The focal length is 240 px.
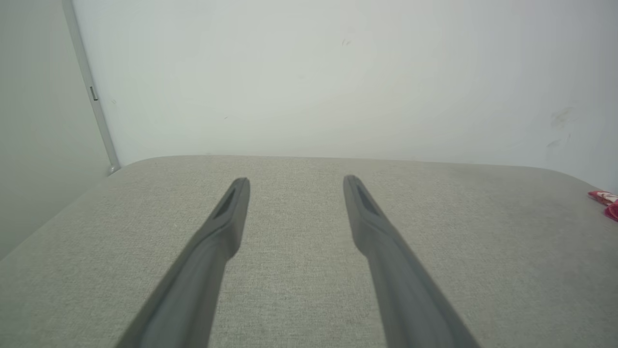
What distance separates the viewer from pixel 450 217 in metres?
0.350

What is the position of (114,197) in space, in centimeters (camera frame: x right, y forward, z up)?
(-30.4, 36.2, -5.1)

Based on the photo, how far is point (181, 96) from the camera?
632 millimetres

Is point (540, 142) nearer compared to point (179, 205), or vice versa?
point (179, 205)

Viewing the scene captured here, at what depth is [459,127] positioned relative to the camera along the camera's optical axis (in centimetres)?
71.4

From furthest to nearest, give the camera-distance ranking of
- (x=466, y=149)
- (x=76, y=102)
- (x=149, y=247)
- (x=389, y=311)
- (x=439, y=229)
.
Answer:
(x=466, y=149) → (x=76, y=102) → (x=439, y=229) → (x=149, y=247) → (x=389, y=311)

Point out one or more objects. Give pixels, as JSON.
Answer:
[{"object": "garment", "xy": [605, 200]}]

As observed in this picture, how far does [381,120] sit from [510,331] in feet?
1.824

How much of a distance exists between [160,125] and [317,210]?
57.1cm

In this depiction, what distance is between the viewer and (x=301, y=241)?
0.288 m

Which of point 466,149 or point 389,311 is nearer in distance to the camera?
point 389,311

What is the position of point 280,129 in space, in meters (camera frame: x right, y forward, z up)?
(-0.079, 0.685, 0.103)

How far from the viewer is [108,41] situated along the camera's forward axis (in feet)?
1.837

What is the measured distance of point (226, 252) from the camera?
8.0cm

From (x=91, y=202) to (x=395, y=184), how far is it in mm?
501

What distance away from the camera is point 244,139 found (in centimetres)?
69.4

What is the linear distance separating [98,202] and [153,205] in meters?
0.098

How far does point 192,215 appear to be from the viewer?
1.052 feet
